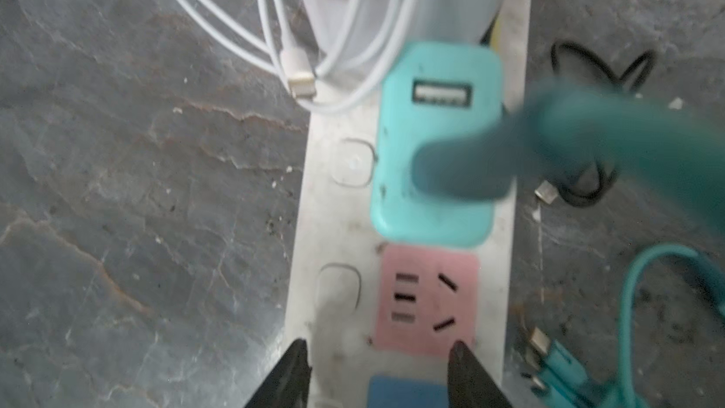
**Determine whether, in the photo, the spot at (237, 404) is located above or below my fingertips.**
below

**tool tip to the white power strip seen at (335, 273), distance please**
1.1 inches

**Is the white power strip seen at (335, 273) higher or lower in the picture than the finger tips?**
higher

